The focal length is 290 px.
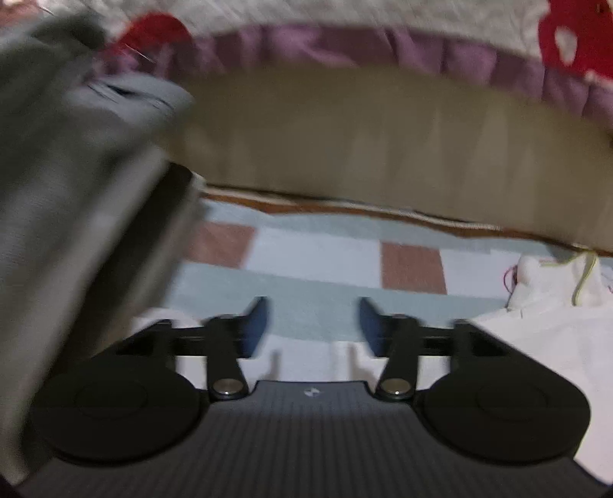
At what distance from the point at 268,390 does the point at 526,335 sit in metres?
0.247

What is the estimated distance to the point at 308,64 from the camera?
277 mm

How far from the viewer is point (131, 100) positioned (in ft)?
0.572

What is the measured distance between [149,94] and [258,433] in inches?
10.02

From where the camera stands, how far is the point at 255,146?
35.9 cm

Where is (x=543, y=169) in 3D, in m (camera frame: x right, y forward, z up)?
(0.332, 0.292, 0.105)

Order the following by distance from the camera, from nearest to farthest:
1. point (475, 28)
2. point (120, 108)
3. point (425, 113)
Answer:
point (120, 108) → point (475, 28) → point (425, 113)

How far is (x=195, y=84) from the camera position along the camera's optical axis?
30.5 cm

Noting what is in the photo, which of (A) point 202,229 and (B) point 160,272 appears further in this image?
(A) point 202,229

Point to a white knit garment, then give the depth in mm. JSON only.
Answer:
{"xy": [536, 337], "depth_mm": 187}

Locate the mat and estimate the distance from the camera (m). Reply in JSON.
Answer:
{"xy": [326, 253], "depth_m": 0.299}

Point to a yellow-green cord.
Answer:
(583, 279)

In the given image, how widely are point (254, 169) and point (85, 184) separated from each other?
0.262 metres

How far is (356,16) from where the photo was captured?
0.225 m

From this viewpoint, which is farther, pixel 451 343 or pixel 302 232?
pixel 302 232

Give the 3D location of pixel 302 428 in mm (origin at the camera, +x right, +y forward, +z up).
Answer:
(-1, 49, -37)

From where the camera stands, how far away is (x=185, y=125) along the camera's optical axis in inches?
13.74

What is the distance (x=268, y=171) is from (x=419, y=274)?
235 mm

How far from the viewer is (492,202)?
34.6 centimetres

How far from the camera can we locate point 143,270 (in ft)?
0.715
